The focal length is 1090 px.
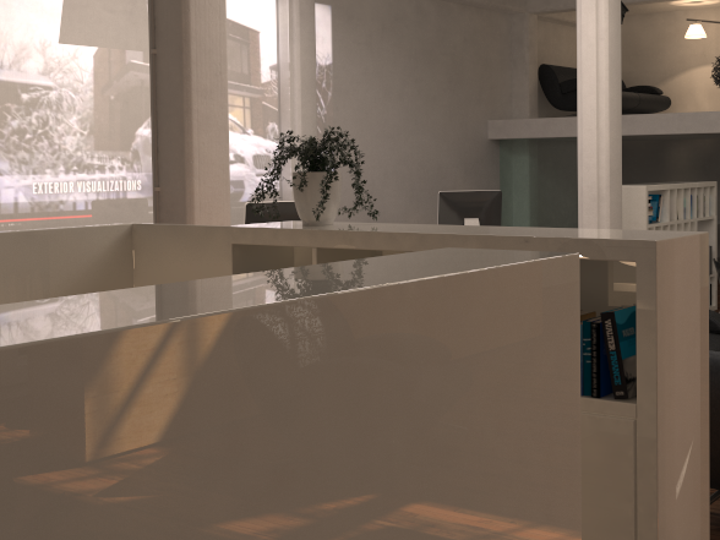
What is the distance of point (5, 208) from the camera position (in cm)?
1220

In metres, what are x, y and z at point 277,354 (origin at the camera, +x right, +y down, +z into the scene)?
(-0.18, 0.19, 2.48)

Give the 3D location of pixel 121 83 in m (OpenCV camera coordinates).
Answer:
(-2.88, -2.26, 13.30)

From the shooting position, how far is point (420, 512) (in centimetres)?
295

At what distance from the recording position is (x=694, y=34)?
2073 cm

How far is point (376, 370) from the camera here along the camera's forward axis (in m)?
2.77

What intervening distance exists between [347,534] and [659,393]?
188cm

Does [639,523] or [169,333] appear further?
[639,523]

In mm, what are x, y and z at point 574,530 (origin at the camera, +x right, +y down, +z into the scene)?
(720, 872, 3645)

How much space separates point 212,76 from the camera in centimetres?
754

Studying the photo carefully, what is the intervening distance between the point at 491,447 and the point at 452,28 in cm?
1623

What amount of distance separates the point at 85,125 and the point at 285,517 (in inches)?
436

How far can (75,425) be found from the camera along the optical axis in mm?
2070

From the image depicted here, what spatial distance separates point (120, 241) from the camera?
5.94 metres

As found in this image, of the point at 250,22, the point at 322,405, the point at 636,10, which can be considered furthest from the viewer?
the point at 636,10

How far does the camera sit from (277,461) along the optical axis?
2.50 m

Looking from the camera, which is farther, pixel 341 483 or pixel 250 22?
pixel 250 22

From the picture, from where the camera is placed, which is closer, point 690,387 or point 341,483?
point 341,483

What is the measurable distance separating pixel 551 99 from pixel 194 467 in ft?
62.2

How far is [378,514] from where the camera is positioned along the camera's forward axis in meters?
2.80

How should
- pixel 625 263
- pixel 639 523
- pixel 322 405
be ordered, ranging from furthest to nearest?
pixel 625 263, pixel 639 523, pixel 322 405

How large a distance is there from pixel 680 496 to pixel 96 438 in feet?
9.60

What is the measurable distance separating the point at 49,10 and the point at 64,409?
1130cm
